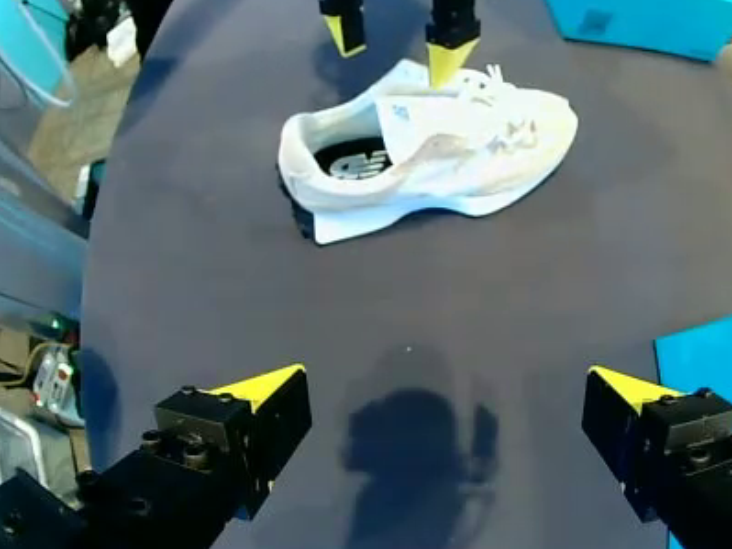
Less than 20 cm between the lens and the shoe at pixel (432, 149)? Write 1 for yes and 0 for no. 0
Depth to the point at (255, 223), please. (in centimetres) 38.5 cm
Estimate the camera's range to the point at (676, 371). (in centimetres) 26.7 cm
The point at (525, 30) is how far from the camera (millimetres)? 412 mm
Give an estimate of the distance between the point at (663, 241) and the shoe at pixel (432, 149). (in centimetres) 28.2 cm
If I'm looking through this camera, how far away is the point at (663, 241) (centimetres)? 32.5 cm
